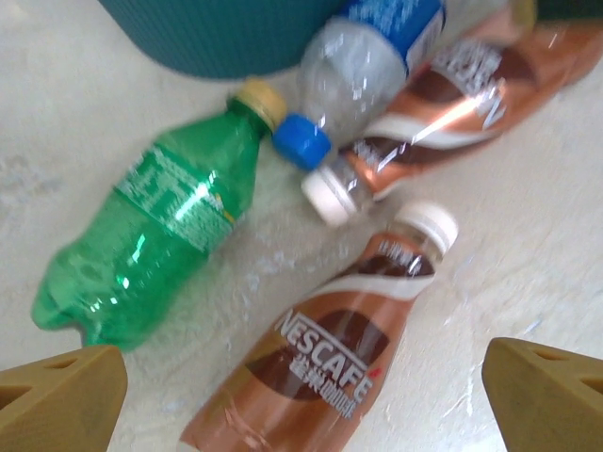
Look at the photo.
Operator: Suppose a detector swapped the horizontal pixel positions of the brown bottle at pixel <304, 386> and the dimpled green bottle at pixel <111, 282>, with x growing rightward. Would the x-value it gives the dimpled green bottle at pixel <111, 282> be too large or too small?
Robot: too large
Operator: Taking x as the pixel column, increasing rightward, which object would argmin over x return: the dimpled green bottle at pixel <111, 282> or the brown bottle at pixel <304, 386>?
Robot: the dimpled green bottle
